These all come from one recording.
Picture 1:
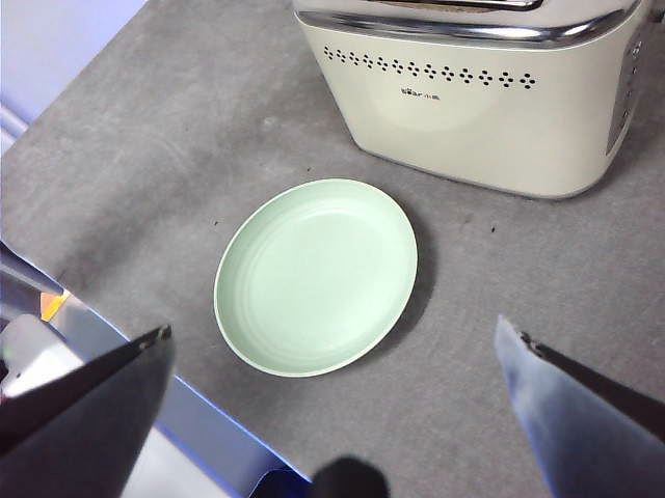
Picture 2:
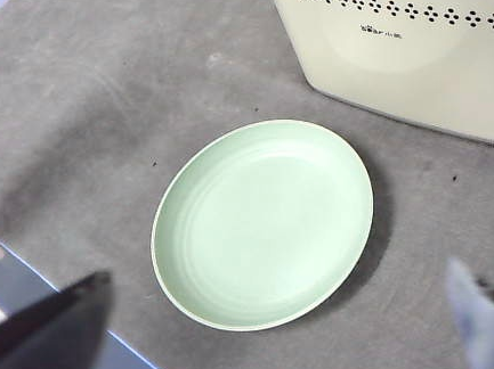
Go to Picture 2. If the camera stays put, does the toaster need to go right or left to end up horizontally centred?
Left.
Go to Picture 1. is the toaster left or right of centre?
Right.
